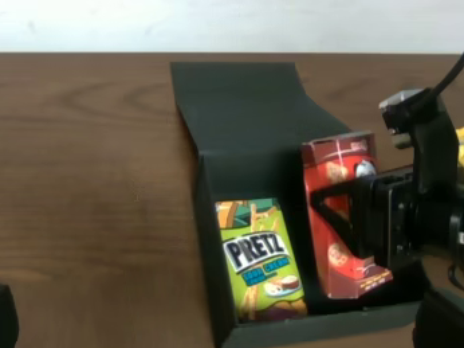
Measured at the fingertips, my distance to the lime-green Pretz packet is 36 cm.
